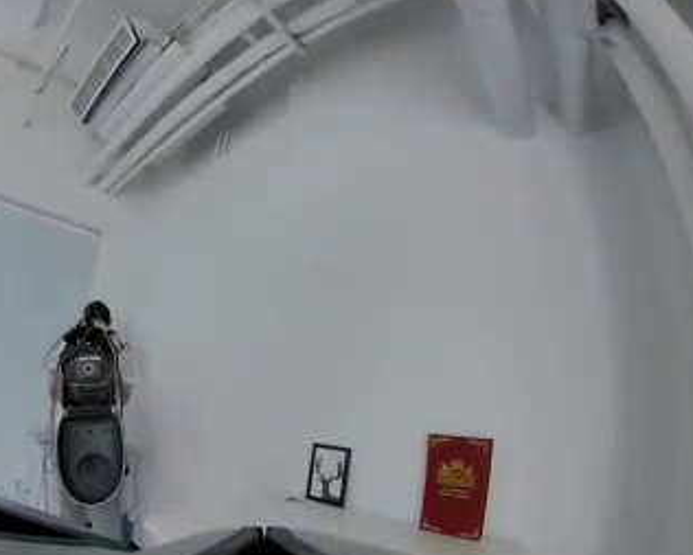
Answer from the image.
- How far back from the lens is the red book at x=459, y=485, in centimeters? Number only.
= 77.0
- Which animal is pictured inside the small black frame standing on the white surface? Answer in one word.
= Deer
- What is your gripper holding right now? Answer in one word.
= Nothing
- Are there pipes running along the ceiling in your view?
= Yes, there are pale pipes along the ceiling.
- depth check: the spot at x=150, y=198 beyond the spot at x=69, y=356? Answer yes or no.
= Yes
